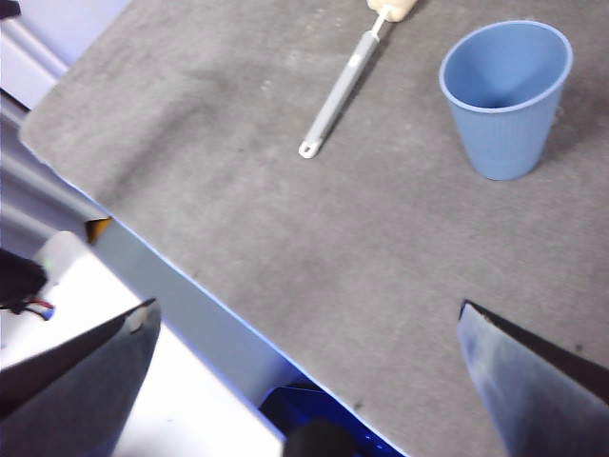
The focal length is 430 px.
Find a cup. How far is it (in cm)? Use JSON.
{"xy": [504, 75], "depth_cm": 34.3}
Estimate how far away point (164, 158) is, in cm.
56.2
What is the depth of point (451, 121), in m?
0.42
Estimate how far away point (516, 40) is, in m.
0.32
